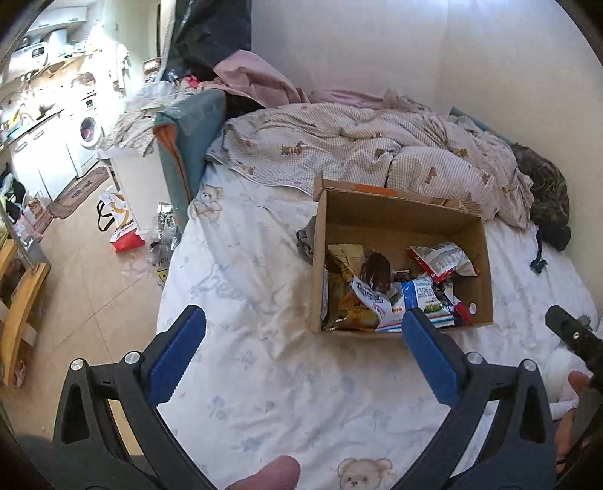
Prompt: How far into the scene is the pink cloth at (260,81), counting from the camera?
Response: 83 centimeters.

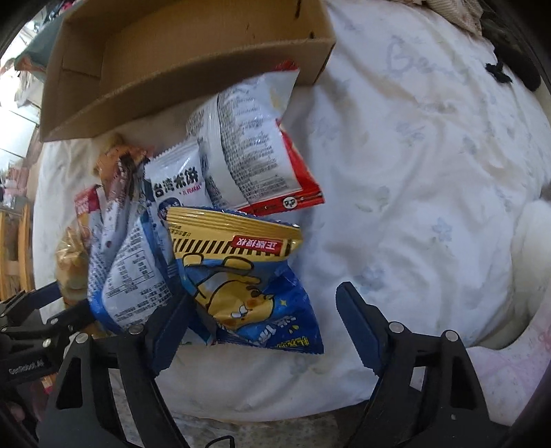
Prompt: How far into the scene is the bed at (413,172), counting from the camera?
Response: 13 centimeters.

